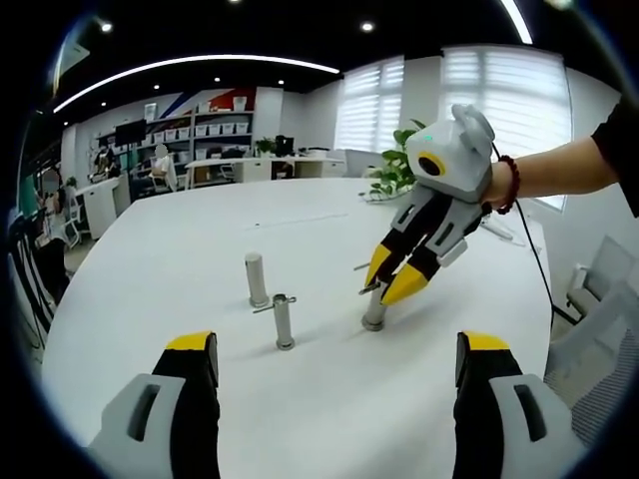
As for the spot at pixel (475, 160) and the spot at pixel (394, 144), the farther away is the spot at pixel (394, 144).
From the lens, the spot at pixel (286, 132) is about 16.0 ft away.
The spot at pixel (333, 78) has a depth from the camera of 12.5 ft.
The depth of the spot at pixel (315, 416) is 0.4 ft.
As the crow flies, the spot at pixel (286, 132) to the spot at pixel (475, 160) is 18.6 ft.
